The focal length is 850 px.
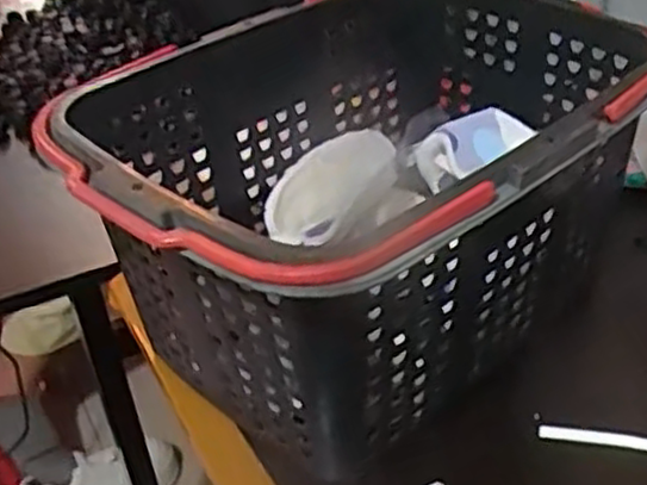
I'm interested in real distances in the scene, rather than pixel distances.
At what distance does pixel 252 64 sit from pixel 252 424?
25.5 centimetres

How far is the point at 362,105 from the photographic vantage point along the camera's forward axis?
0.690 metres

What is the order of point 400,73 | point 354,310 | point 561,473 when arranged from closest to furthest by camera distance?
point 354,310 < point 561,473 < point 400,73

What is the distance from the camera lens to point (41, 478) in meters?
1.342

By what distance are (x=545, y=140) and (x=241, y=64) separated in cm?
24.9

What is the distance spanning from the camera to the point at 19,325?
131.7 centimetres

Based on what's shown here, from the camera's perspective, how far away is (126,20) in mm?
1073

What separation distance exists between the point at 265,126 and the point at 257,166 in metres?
0.030

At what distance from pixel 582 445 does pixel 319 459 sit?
160 mm

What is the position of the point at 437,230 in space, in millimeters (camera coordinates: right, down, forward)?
(54, -6, 399)

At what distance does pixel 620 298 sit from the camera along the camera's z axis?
610mm

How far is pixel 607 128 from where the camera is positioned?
1.558 ft

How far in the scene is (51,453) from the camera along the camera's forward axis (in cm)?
134.0

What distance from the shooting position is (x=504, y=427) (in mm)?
511

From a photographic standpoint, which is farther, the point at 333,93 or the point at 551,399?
the point at 333,93

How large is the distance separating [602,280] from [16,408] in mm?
1012

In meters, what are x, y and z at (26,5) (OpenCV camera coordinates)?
(-0.395, -0.317, 1.208)

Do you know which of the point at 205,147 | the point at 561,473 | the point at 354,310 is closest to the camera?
the point at 354,310

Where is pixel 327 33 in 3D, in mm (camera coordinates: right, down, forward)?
(4, -155, 644)

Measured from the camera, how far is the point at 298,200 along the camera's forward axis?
2.107 ft

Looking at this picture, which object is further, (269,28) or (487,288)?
(269,28)

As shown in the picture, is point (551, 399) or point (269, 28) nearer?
point (551, 399)

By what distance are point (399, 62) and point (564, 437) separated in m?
0.327
